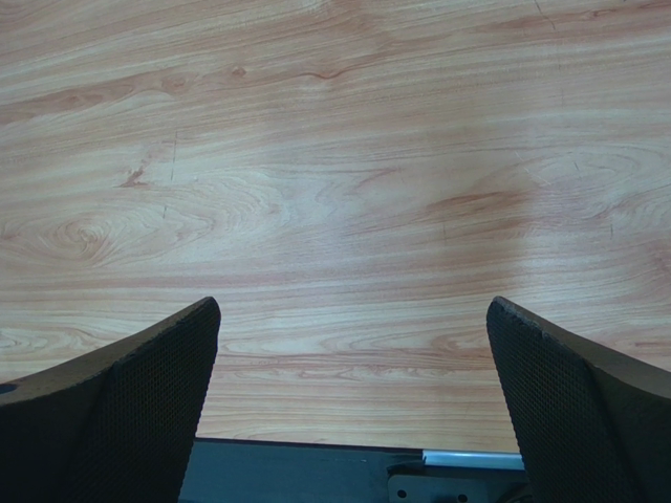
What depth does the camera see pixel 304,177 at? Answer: 29.2 centimetres
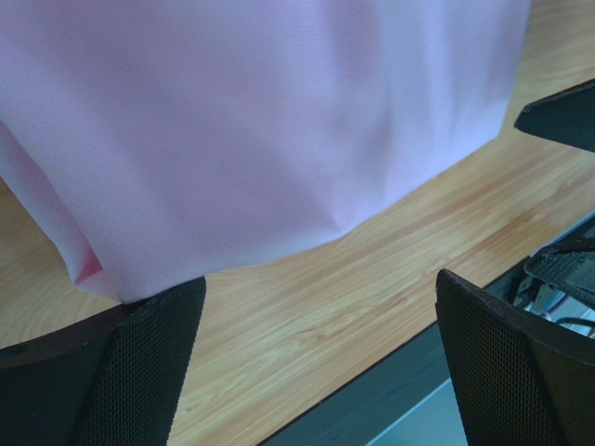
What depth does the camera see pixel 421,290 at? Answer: 30.2 centimetres
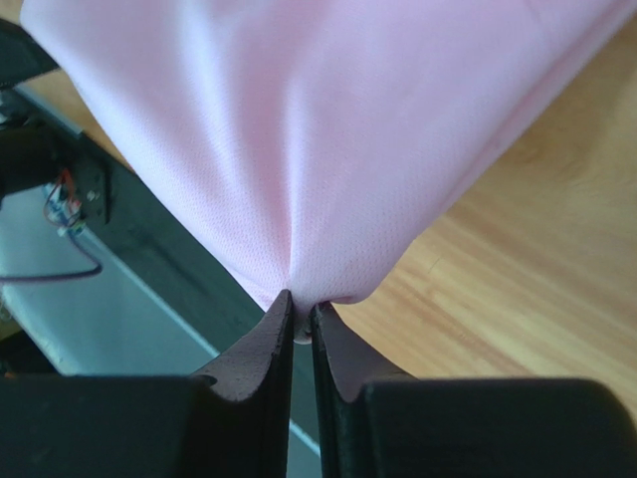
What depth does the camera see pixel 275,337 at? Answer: 9.5 centimetres
